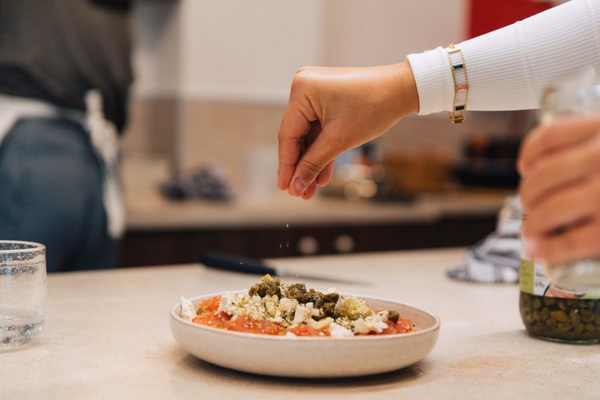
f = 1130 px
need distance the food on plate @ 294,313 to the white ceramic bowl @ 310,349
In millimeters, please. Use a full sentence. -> The distance of the food on plate @ 294,313 from the white ceramic bowl @ 310,349 is about 68 millimeters.
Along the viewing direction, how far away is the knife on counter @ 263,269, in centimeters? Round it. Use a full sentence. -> The z-distance from the camera to the knife on counter @ 263,269 is 125 centimeters.
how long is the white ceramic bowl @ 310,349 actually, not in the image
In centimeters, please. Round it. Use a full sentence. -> The true length of the white ceramic bowl @ 310,349, not its pixel size, is 18 centimeters.
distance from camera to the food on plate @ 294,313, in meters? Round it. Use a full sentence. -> The food on plate @ 294,313 lies at roughly 0.88 meters from the camera.
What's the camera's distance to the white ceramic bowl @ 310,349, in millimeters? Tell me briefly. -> The white ceramic bowl @ 310,349 sits 819 millimeters from the camera.
